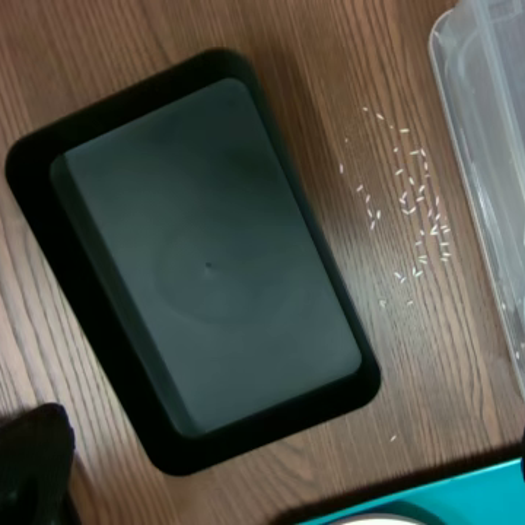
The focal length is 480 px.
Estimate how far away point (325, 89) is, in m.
0.351
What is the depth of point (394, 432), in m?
0.392
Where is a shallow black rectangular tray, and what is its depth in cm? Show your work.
Position in the image: (184, 451)
Endpoints: (116, 95), (276, 439)
Size in pixels = √((276 - 116)² + (439 - 95)²) = 379 px
True size ≈ 28.8 cm
Depth = focal length × true size / size in pixels = 480 × 28.8 / 379 = 36.5 cm
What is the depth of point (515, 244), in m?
0.360
